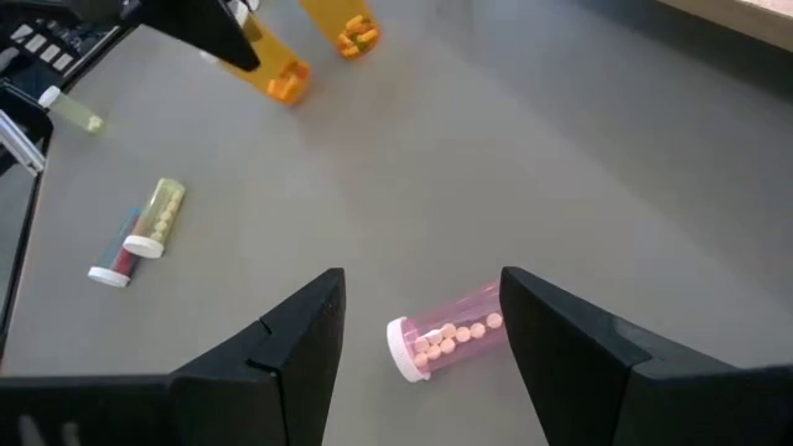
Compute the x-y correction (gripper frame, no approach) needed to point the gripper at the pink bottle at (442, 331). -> right 9 millimetres, down 47 millimetres
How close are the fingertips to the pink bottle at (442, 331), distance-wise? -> 68 millimetres
